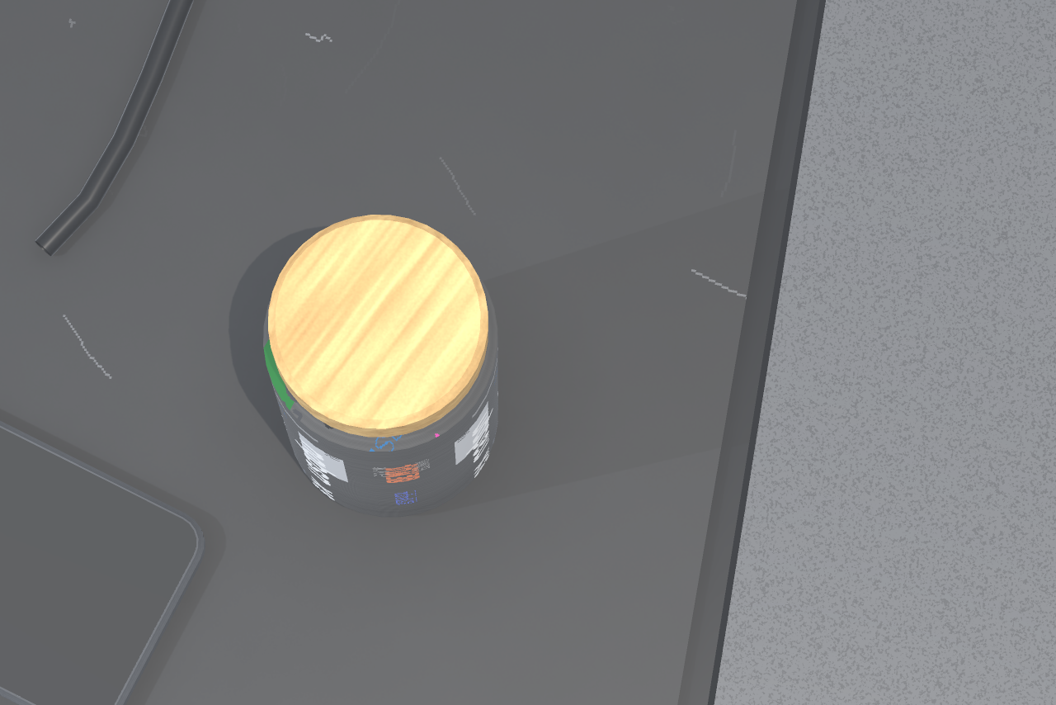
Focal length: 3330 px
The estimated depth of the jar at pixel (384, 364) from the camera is 86.8 centimetres.
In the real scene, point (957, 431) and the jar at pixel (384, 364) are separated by 83.6 centimetres, point to point.
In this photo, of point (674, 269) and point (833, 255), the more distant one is point (833, 255).
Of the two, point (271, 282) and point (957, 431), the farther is point (957, 431).
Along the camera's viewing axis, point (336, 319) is 87.1 centimetres out.
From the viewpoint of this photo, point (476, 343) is 87.0 centimetres away.
